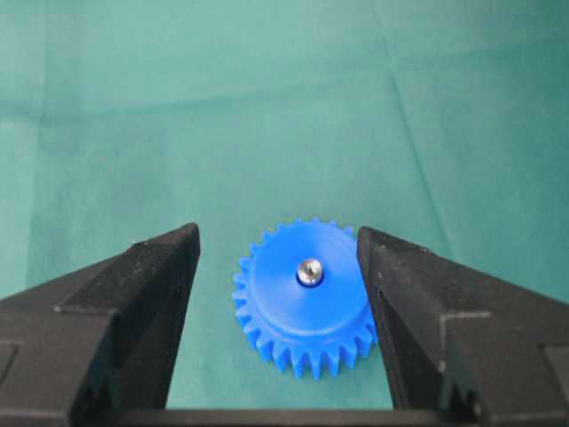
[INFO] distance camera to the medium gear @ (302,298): 27.0 centimetres
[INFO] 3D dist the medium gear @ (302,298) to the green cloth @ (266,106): 16.0 centimetres
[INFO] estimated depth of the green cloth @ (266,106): 38.2 centimetres
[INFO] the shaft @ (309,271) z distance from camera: 27.4 centimetres
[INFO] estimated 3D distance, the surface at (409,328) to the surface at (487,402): 3.6 centimetres
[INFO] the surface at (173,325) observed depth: 14.0 centimetres
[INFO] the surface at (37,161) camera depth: 37.2 centimetres
